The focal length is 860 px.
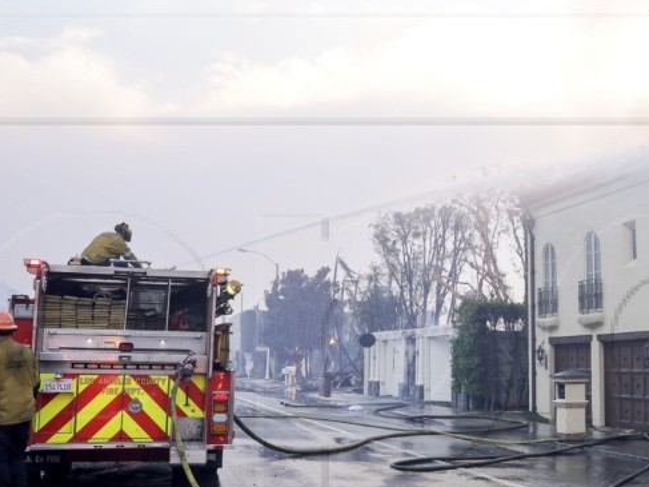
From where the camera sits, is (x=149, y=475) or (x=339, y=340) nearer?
(x=149, y=475)

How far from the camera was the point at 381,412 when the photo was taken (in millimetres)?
27653

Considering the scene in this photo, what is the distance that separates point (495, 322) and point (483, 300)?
32.3 inches

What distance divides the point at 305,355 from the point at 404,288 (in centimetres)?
1775

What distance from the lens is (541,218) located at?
82.5ft

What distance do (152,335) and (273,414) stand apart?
15013mm

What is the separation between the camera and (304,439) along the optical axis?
661 inches

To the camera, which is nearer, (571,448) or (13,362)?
(13,362)

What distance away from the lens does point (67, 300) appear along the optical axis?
9.96 m

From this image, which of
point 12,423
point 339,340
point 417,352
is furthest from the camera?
point 339,340

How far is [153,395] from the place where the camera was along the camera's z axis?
9.75 m

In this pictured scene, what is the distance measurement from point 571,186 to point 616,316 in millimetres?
3933

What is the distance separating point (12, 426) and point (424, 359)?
29.1 meters

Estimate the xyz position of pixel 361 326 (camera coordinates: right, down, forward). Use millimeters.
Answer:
(2396, 5303, 55016)

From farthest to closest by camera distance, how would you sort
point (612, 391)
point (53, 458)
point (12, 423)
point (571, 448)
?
point (612, 391) > point (571, 448) > point (53, 458) > point (12, 423)

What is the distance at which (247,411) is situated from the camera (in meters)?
26.3

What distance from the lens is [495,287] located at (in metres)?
43.4

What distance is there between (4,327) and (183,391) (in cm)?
224

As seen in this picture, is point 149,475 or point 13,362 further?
point 149,475

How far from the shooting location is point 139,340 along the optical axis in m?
9.92

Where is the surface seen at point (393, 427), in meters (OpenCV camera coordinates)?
(1.63, 4.34, 20.12)

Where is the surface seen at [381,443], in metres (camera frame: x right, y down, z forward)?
(1.10, 3.85, 16.42)

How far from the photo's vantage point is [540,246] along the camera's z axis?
82.2 ft
